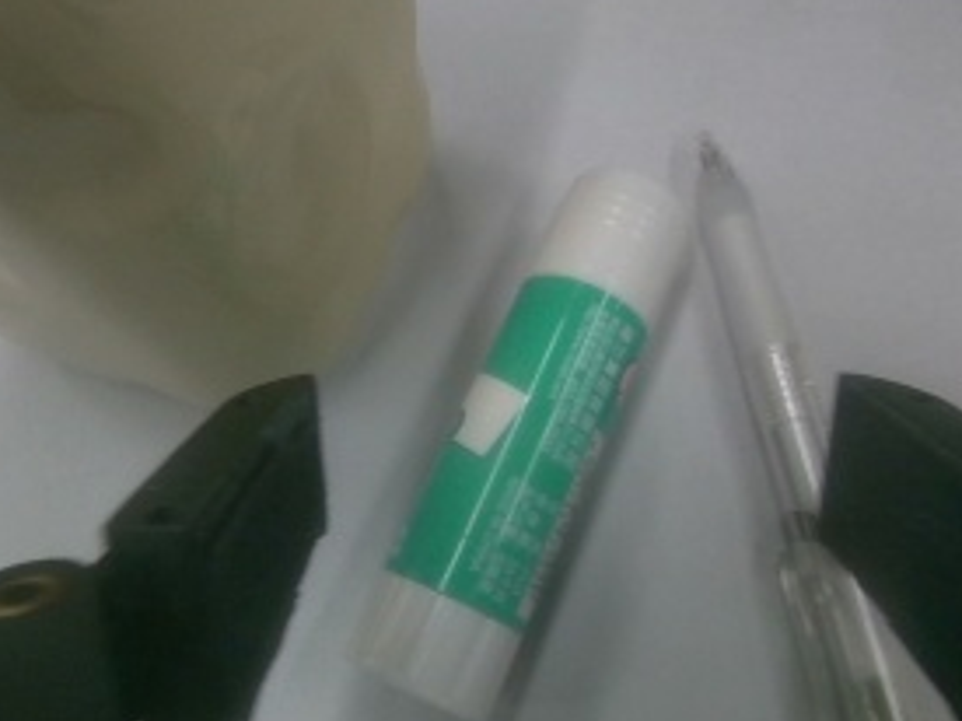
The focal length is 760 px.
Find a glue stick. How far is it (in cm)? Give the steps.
Location: (508, 481)
Opposite edges: (416, 690), (638, 175)
Apparent size = √((638 - 416)² + (690 - 175)²) = 561 px
Physical size ≈ 9.6 cm
Distance = focal length · physical size / apparent size = 760 · 9.6 / 561 = 13.0 cm
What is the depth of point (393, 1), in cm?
12.1
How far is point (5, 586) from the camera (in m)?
0.06
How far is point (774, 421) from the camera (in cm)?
14.2
